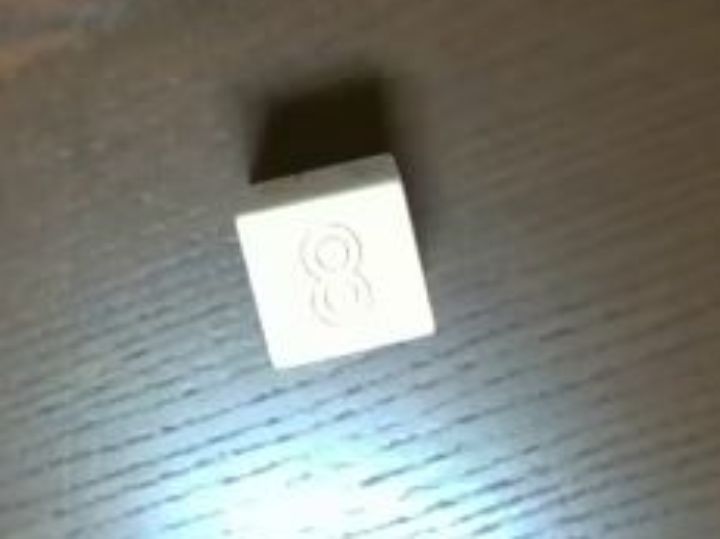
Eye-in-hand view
Find the distance between pixel (640, 135) and pixel (409, 123). Measure in cm. Just the number.
Answer: 5
How far back from the lens is pixel (172, 194)? Measure in cm. Just the number.
Answer: 21
How far would I have to move to get from pixel (263, 216) to pixel (696, 32) in a straight line? Measure in cm. Just the number.
Answer: 10
